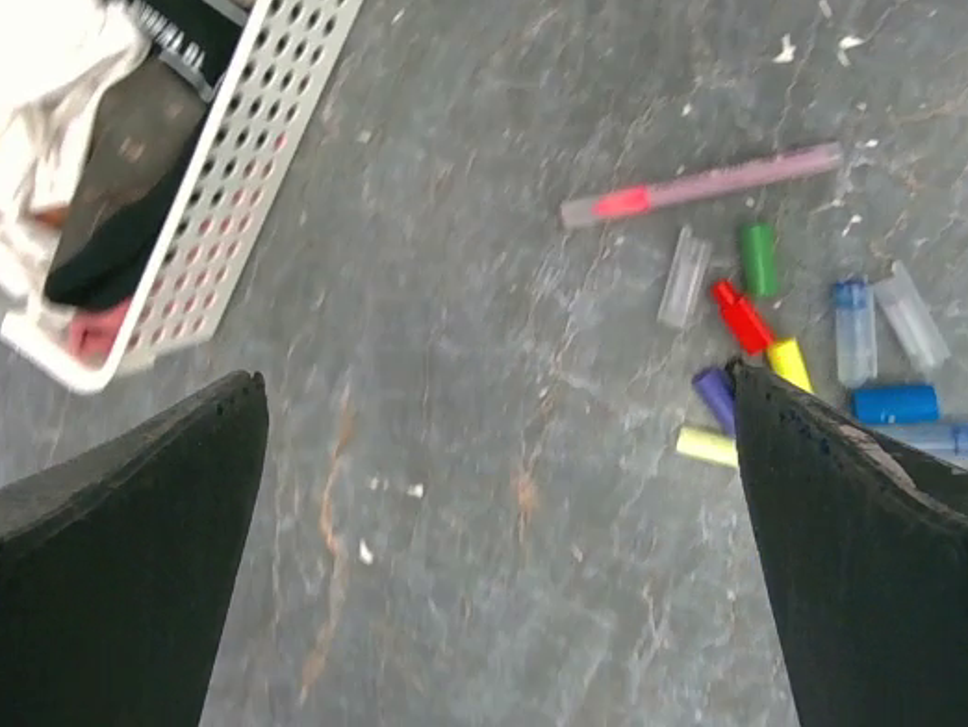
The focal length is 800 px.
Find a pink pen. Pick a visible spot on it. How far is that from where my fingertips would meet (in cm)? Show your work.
Where the fingertips would meet: at (497, 384), depth ≈ 14.9 cm
Pink pen: at (629, 203), depth ≈ 35.3 cm
Forward = object depth - fingertip depth = 35.3 - 14.9 = 20.4 cm
Right of the fingertips ≈ 5.5 cm
Down from the fingertips ≈ -5.4 cm
Total distance = √(forward² + right² + down²) = √(20.4² + 5.5² + (-5.4)²) = 21.8 cm
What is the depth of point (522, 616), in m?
0.393
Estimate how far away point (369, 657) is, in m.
0.422
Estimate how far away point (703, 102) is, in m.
0.345
